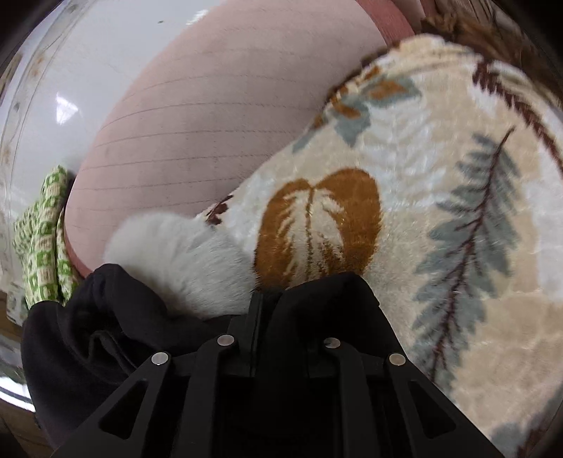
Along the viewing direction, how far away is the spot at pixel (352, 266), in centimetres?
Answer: 13.5 centimetres
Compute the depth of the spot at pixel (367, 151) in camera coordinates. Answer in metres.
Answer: 0.165 metres
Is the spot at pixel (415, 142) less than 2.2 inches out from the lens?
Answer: no
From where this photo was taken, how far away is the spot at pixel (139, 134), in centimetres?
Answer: 20.8 centimetres
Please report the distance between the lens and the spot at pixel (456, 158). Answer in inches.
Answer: 4.4 inches
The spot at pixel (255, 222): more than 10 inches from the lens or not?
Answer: no
